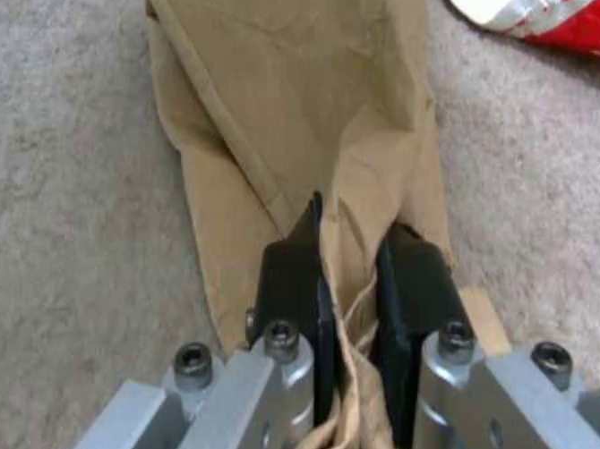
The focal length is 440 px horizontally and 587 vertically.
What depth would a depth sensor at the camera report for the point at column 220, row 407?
69 millimetres
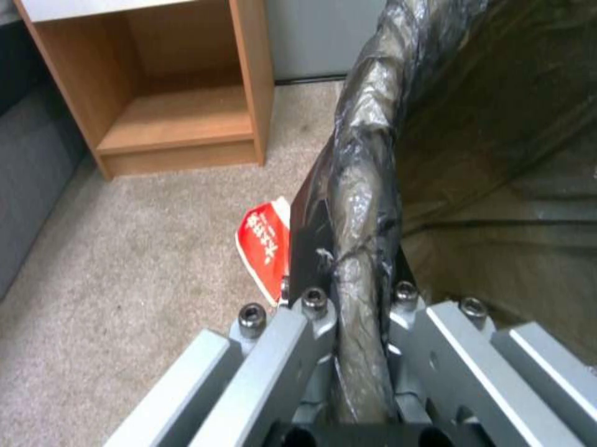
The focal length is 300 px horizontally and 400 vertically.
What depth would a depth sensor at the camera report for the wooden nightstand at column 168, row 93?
792 millimetres
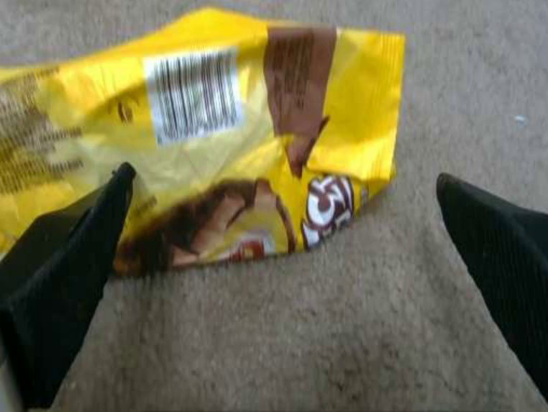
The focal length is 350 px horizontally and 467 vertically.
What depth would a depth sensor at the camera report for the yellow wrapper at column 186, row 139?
126 millimetres
